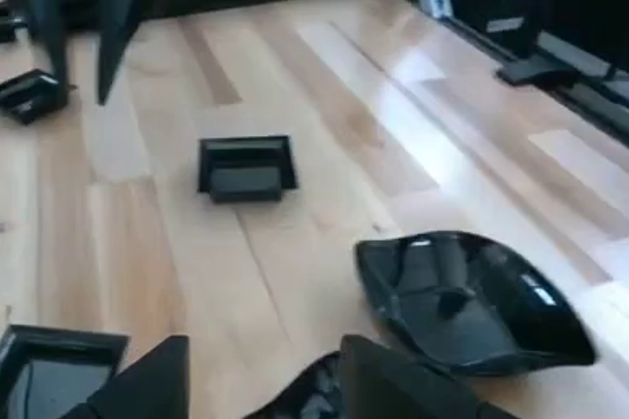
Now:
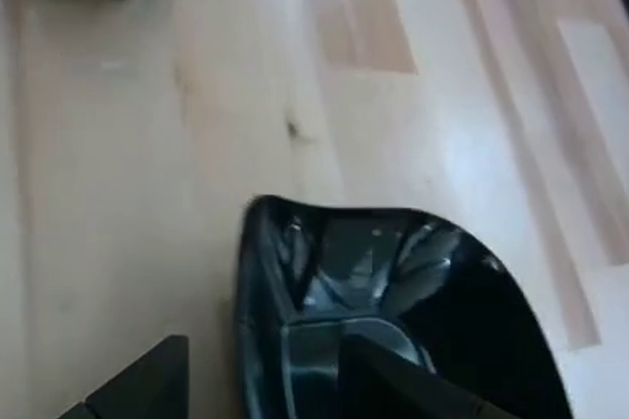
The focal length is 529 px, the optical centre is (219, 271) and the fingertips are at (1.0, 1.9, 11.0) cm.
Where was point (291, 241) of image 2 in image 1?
[384, 258]
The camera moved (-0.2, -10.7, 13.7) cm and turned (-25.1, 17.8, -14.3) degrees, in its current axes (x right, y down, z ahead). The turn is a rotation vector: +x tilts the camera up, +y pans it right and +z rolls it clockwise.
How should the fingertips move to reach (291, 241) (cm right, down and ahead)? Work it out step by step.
Match in image 1: (384, 258)
Lens distortion: small
Without the rotation = (384, 258) rotated by (25.1, -17.8, 14.3) degrees = (250, 40)
Parallax in y = 40 - 241 = -201 px
Pixels from centre = 40 - 271 = -231 px
Depth = (focal length × move down - pixels from centre × move ahead) / parallax = (529 × (-10.7) - (-231) × 13.7) / (-201) = (-5660.3 - (-3164.7)) / (-201) = -2495.6 / (-201) = 12.4 cm
Right of the camera = (x - centre x) × depth / focal length = (291 - 219) × 12.4 / 529 = 1.7 cm
Down from the camera = (y - centre y) × depth / focal length = (241 - 271) × 12.4 / 529 = -0.7 cm
Offset = (right, down, depth) - fingertips = (1.7, -0.7, 12.4) - (1.0, 1.9, 11.0) = (0.7, -2.6, 1.4) cm
Between the fingers? no
